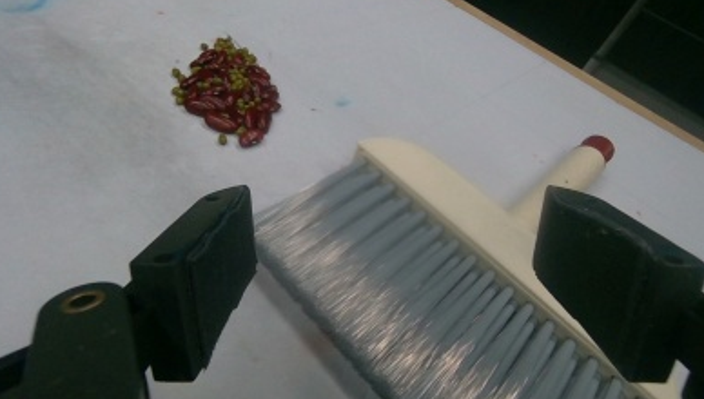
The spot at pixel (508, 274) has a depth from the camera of 166 mm.
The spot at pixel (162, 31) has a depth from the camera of 251 mm.
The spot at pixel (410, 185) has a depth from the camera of 185 mm.
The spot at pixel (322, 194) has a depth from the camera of 185 mm.
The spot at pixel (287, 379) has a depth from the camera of 134 mm.
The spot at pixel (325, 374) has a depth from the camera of 139 mm.
